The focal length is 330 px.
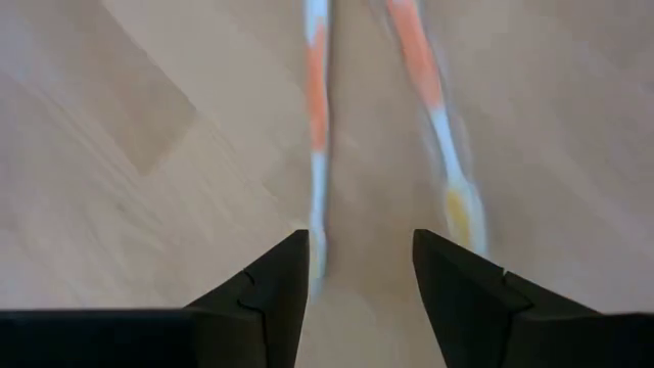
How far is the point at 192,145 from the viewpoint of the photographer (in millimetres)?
169

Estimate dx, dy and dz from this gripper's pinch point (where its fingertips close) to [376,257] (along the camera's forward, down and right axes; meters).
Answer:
(0.033, 0.012, 0.010)

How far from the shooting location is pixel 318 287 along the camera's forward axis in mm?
148

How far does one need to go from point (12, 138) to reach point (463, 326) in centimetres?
27.0

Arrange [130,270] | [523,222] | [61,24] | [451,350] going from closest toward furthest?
[451,350], [523,222], [130,270], [61,24]

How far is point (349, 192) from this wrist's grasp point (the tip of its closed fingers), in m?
0.040

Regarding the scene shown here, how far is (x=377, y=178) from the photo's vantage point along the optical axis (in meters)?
0.144

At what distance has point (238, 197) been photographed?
0.161 m

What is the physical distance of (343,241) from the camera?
5.75 inches

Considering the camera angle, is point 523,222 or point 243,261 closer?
point 523,222

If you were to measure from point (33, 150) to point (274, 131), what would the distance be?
16.0 centimetres

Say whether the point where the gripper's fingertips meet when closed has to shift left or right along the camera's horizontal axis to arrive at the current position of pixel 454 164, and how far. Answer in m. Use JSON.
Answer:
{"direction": "right", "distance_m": 0.041}

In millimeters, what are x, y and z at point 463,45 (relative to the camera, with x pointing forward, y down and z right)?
(137, -59, 57)

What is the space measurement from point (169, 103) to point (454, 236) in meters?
0.157

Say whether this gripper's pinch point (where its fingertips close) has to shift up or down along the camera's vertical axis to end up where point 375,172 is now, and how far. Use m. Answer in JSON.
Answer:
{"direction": "up", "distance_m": 0.024}

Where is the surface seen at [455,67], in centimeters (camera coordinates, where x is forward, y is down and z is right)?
(13.8, -5.0, 5.4)

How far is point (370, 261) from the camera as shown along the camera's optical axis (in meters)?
0.143

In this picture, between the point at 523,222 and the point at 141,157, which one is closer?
the point at 523,222

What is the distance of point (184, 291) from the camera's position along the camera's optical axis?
0.544ft

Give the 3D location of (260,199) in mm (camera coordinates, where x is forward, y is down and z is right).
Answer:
(158, 7, -33)

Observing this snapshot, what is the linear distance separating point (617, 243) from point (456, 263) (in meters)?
0.088

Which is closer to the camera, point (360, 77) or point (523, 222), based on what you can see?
point (523, 222)

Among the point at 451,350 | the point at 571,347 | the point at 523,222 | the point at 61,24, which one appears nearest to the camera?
the point at 571,347

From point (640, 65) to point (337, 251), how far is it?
0.447 feet

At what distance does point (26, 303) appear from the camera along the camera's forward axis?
0.193 m

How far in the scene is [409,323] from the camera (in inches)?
5.39

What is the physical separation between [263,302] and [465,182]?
10.2 centimetres
